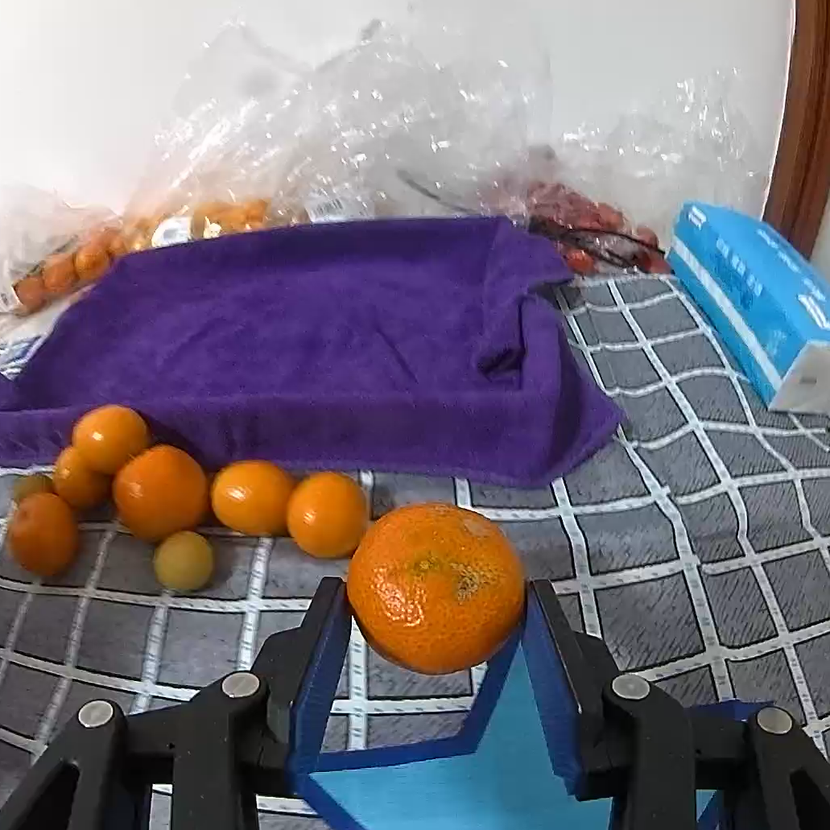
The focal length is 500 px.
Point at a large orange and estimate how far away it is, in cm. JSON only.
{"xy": [436, 578], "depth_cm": 10.2}
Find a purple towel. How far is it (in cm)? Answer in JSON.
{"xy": [383, 345], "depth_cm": 27.7}
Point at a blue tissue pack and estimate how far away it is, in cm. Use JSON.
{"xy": [803, 348], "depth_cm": 20.0}
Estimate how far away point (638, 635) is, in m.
0.164
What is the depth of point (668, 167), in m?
0.349
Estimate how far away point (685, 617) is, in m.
0.162
